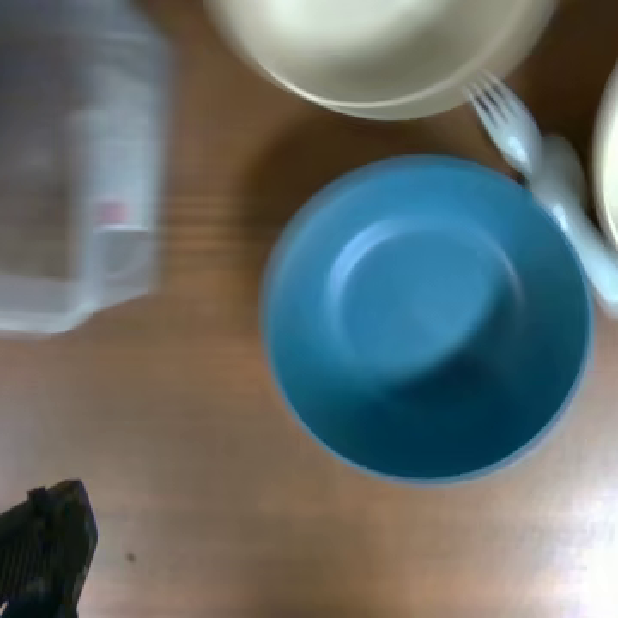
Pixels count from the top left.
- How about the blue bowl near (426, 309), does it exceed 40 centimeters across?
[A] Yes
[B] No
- B
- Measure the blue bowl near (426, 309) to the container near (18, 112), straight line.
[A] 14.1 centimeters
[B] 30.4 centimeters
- B
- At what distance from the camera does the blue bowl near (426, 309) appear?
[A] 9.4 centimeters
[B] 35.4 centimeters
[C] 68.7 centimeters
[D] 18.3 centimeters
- B
